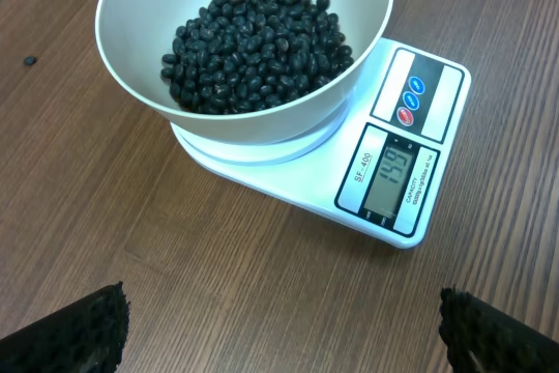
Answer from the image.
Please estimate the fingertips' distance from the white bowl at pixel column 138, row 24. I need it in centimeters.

roughly 21 cm

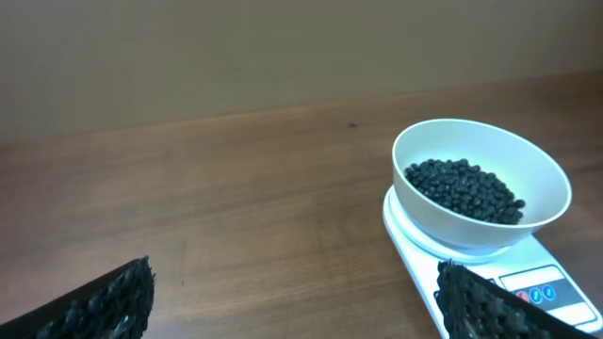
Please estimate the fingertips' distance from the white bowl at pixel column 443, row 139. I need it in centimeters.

roughly 35 cm

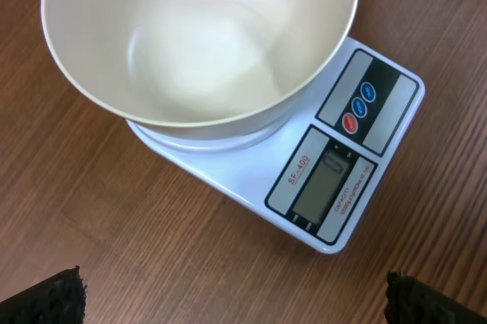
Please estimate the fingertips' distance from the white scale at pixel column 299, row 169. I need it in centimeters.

roughly 14 cm

